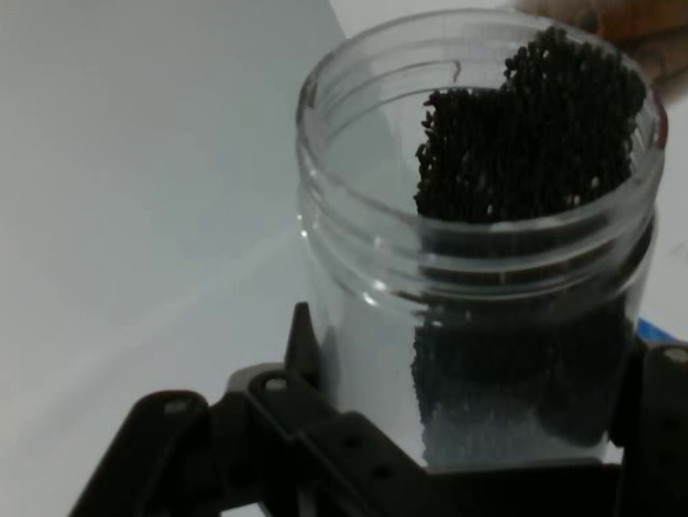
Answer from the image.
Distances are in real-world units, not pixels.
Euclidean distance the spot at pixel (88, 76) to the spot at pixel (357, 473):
0.735 m
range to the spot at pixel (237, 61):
0.852 m
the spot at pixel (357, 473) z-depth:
0.110 m
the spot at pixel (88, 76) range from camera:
0.774 m
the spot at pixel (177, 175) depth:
0.883 m
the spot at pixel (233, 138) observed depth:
0.900 m
